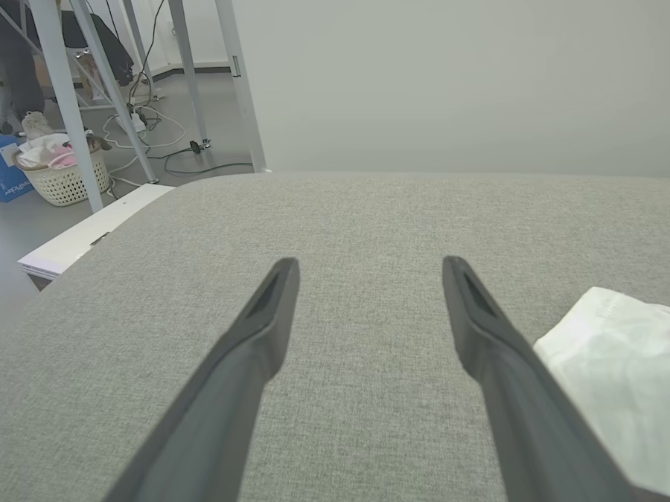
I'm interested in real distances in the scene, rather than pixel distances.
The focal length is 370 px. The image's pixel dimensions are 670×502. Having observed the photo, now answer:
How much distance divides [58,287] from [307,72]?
483 mm

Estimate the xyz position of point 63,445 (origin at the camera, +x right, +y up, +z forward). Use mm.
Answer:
(-147, -105, 200)

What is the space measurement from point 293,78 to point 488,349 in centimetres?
64.4

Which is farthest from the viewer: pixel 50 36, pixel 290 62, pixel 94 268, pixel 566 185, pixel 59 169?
pixel 59 169

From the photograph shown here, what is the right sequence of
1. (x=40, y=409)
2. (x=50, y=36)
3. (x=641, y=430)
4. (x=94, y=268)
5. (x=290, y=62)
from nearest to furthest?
(x=641, y=430)
(x=40, y=409)
(x=94, y=268)
(x=290, y=62)
(x=50, y=36)

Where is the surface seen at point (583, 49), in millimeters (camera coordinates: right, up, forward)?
(358, 292, 489)

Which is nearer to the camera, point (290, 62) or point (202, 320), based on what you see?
point (202, 320)

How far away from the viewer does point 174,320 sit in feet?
0.864

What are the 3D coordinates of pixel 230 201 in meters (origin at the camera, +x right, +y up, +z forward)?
(-0.114, 0.055, 0.405)

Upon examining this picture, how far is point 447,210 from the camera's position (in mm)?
336

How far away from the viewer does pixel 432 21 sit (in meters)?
0.518

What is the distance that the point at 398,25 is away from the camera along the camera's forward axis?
0.533 metres

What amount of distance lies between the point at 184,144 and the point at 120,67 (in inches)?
38.25

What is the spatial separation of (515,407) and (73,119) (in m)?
1.161

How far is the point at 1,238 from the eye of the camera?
1.146 metres

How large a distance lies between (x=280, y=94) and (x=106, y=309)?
0.494 m

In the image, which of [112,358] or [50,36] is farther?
[50,36]

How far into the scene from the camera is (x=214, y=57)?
277.7 cm

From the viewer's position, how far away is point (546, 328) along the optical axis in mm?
217

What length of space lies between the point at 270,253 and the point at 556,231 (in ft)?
0.794

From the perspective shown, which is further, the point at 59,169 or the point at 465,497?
the point at 59,169

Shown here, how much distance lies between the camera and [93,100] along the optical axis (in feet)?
7.637

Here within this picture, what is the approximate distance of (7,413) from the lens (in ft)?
0.722
